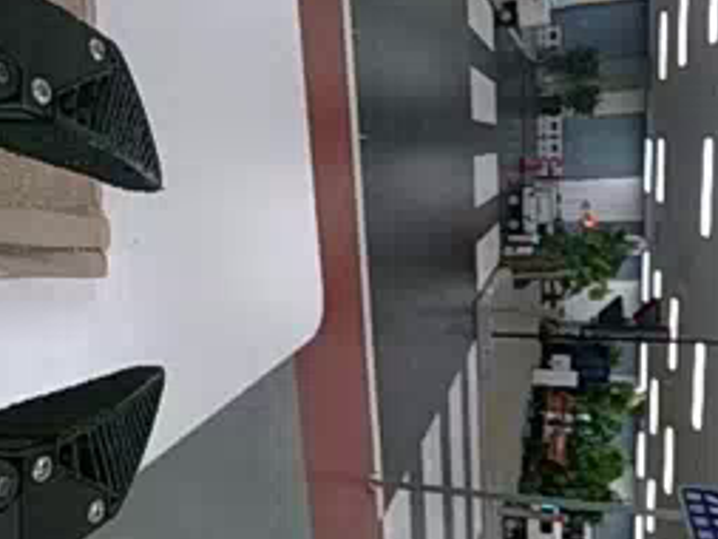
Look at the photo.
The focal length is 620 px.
Q: More than 4.6 m between the camera and the point at <571, 475>?
A: Yes
Q: Now determine: the point at <549, 441> or the point at <228, 75>, which is farther from the camera?
A: The point at <549, 441>
Q: Distance from the point at <168, 480> to the point at <452, 4>? (Unit: m)
A: 5.03 m
Q: The point at <228, 75> from the point at <549, 441>, distance? (Unit: m)
A: 11.74 m
Q: When you look at this picture and think about how far things are from the camera, which would you say is nearer, the point at <603, 449> or the point at <168, 480>?
A: The point at <168, 480>
Q: Taking depth into account, what's the distance between the point at <571, 475> and the point at <486, 302>? (Unit: m)
A: 4.99 m
Q: Which of the point at <486, 302> and the point at <452, 4> is at the greater distance from the camera?
A: The point at <486, 302>
